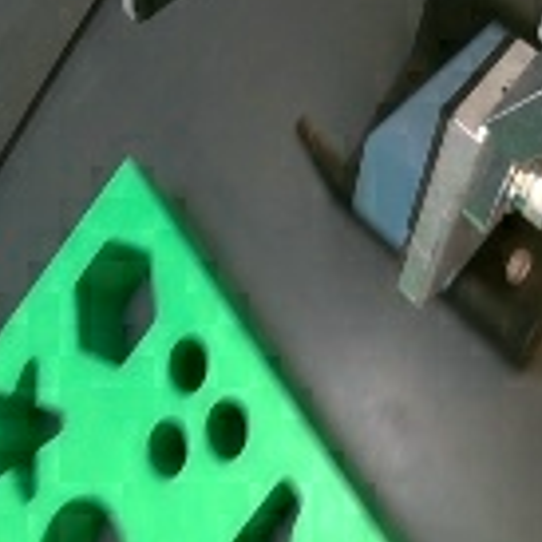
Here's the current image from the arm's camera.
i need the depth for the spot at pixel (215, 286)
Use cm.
31.3 cm
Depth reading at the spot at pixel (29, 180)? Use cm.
42.3 cm
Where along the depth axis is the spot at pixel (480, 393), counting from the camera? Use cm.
30.9 cm
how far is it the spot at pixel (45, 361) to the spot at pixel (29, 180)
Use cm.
13.2 cm
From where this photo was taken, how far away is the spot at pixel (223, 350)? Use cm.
30.1 cm
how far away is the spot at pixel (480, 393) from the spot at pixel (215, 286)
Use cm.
13.5 cm
